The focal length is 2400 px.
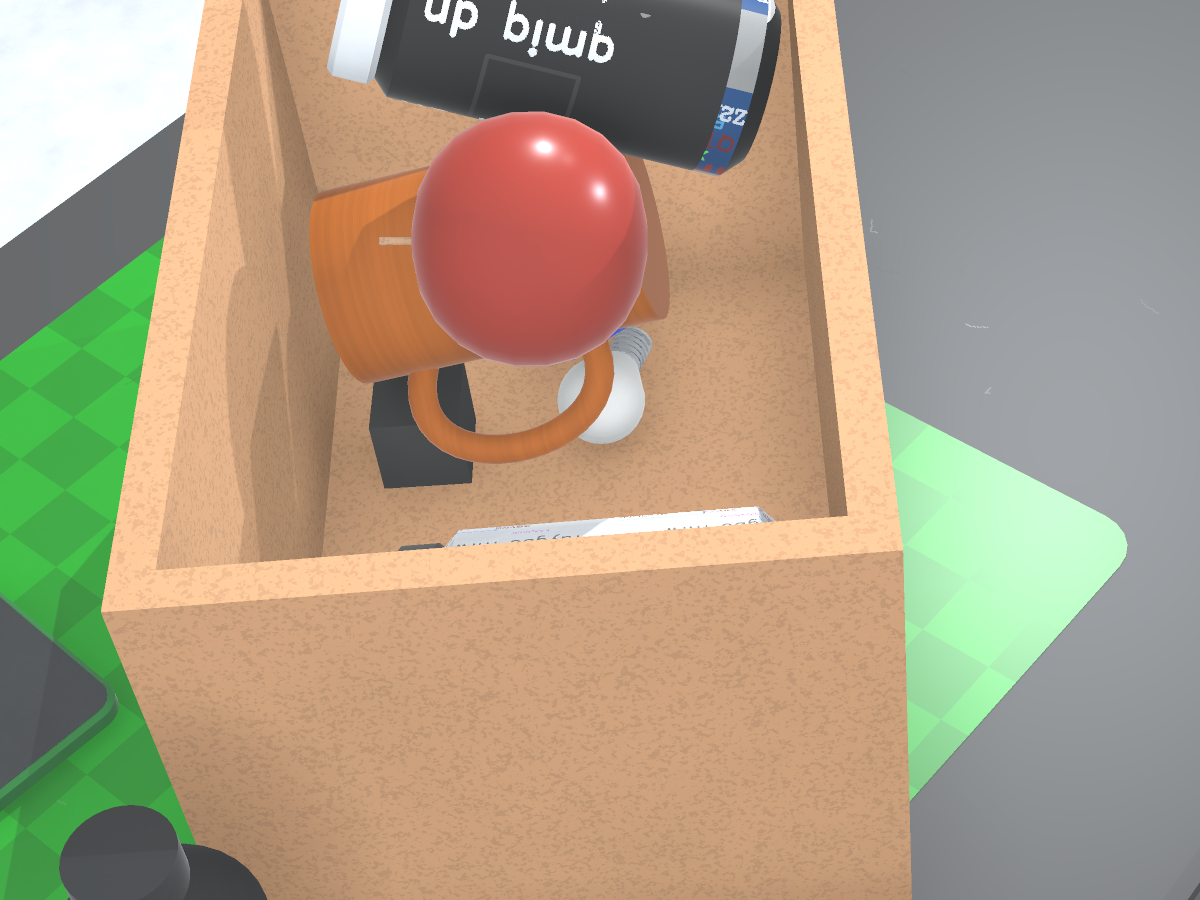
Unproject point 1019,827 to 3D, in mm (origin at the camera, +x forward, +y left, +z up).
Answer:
(729, -127, -114)

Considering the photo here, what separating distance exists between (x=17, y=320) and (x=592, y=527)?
12.63 inches

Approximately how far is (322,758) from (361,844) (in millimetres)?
42

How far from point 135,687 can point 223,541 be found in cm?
7.2

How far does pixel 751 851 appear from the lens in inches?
26.86

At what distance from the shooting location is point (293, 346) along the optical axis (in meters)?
0.810

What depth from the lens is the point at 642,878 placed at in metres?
0.692

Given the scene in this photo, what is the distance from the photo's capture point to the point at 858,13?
3.310ft

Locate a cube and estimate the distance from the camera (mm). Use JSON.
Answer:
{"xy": [406, 439], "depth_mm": 830}

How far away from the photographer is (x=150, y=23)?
96.83 inches

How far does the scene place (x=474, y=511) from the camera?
0.837 metres

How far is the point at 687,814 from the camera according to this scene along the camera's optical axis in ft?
2.193

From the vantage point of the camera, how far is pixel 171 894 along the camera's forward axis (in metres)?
0.596

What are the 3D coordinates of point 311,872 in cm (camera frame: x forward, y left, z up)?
(68.8, 8.3, -12.1)

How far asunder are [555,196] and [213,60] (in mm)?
130

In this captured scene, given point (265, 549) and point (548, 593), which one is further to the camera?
point (265, 549)

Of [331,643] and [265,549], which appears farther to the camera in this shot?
[265,549]

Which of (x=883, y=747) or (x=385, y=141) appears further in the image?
(x=385, y=141)
